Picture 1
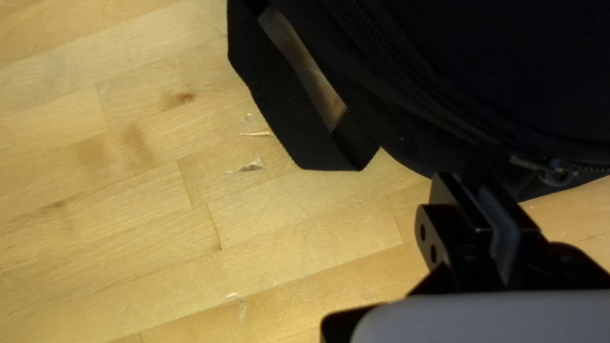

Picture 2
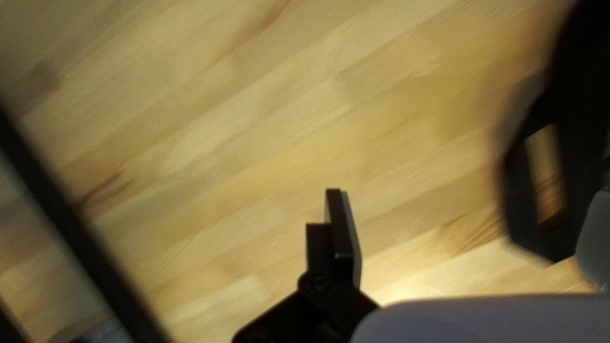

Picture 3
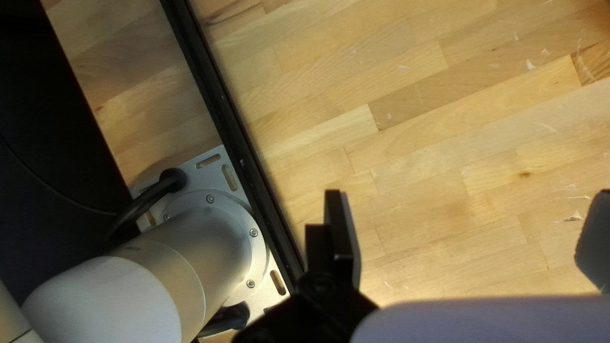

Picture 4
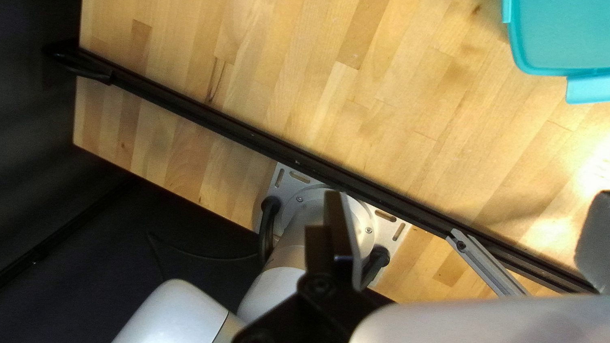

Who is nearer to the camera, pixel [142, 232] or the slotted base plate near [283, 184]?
Closer: the slotted base plate near [283, 184]

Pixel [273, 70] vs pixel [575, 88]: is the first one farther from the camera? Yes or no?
yes

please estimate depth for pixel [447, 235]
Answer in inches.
I'd estimate 20.0 inches.

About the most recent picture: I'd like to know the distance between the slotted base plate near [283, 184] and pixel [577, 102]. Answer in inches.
Somewhere around 12.9 inches.

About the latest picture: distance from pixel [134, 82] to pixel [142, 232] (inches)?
Just about 20.1 inches.

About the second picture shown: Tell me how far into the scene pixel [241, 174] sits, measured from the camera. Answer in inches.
13.9 inches from the camera.

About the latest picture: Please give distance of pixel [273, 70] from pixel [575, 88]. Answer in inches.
About 11.8 inches apart.

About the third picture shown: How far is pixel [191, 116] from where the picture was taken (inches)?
Close to 17.0 inches.

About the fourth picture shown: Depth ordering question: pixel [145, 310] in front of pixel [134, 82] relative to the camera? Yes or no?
yes

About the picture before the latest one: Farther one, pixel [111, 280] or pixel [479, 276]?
Farther: pixel [479, 276]

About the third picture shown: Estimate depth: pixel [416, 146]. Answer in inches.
About 15.2 inches.

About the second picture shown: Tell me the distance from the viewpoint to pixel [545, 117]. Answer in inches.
Around 11.8 inches.

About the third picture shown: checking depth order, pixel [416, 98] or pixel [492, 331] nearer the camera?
Pixel [492, 331] is the nearer one.

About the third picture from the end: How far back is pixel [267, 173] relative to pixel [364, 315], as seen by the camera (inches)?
Approximately 10.0 inches.

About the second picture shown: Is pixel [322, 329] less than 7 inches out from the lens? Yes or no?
yes

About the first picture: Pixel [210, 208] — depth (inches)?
It's about 9.3 inches away.

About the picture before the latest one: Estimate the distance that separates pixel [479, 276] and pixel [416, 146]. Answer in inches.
They're about 5.2 inches apart.

